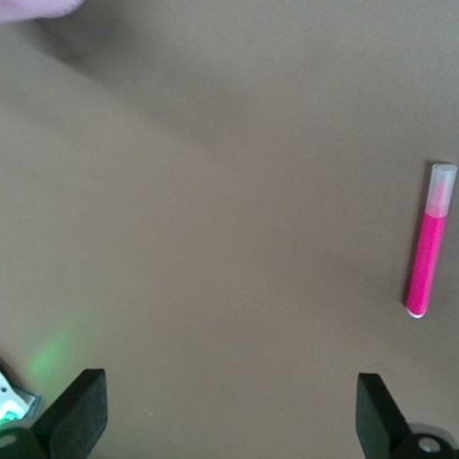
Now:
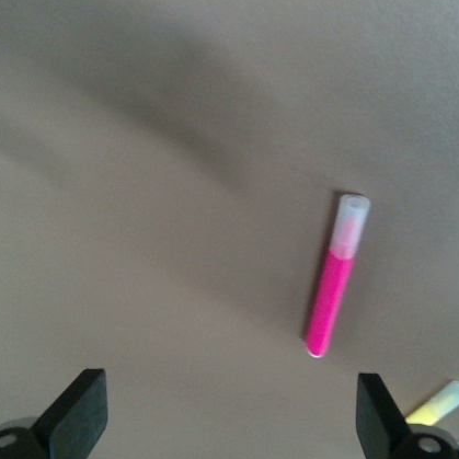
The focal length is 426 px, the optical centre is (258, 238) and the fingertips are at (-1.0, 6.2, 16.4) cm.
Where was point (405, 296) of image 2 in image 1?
out of view
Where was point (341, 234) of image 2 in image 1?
[434, 196]
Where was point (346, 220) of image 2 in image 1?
[438, 183]
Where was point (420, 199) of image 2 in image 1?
out of view
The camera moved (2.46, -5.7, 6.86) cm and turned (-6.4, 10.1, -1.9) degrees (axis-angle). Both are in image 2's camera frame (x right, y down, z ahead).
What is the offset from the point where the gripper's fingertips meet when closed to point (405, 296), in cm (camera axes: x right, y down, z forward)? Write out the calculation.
Same point in image 1: out of view, so can't triangulate
Depth by eye ≈ 27.2 cm
Right of the camera = (x - centre x) × depth / focal length = (405 - 258) × 27.2 / 426 = 9.4 cm
Down from the camera = (y - centre y) × depth / focal length = (296 - 238) × 27.2 / 426 = 3.7 cm
From the fingertips = (right, down, depth) - fingertips = (9.4, 3.7, 27.2) - (-1.0, 6.2, 16.4) = (10.4, -2.5, 10.8) cm
Between the fingers? no
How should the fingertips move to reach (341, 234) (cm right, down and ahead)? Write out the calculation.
Same point in image 1: (434, 196)
Lens distortion: small
With the camera's turn undone = (434, 196) rotated by (6.4, -10.1, 1.9) degrees = (355, 155)
Disparity in y = 155 - 234 = -79 px
Pixels from centre = 155 - 238 = -83 px
Depth = (focal length × move down - pixels from centre × move ahead) / disparity = (426 × (-5.7) - (-83) × 6.86) / (-79) = (-2428.2 - (-569.38)) / (-79) = -1858.82 / (-79) = 23.5 cm
Right of the camera = (x - centre x) × depth / focal length = (341 - 258) × 23.5 / 426 = 4.6 cm
Down from the camera = (y - centre y) × depth / focal length = (234 - 238) × 23.5 / 426 = -0.2 cm
From the fingertips = (right, down, depth) - fingertips = (4.6, -0.2, 23.5) - (-1.0, 6.2, 16.4) = (5.6, -6.4, 7.1) cm
Between the fingers? no
